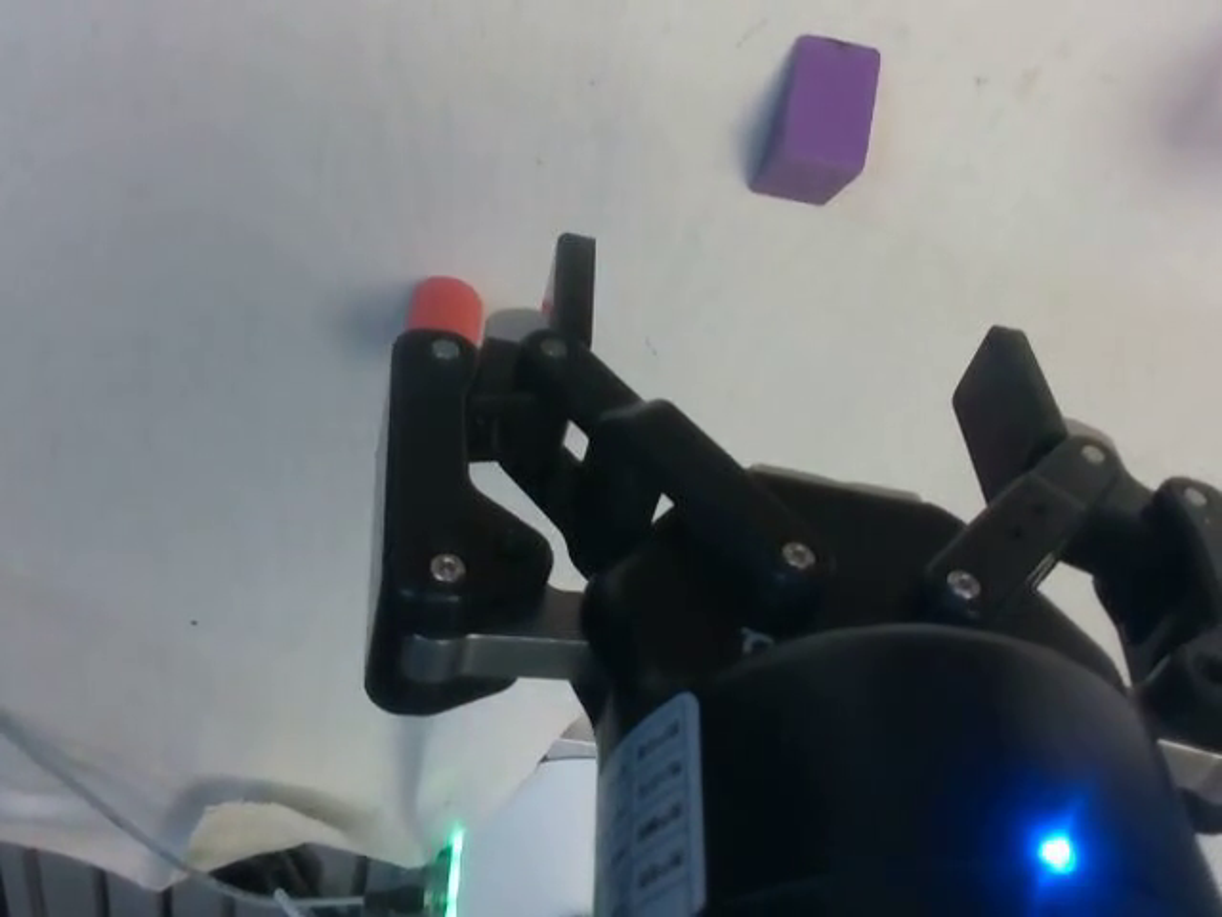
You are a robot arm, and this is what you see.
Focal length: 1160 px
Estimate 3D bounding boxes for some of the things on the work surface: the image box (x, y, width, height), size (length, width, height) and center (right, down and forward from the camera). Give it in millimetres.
purple block: [750, 36, 130, 168]; [54, 30, 30]; [69, -111, 398] mm

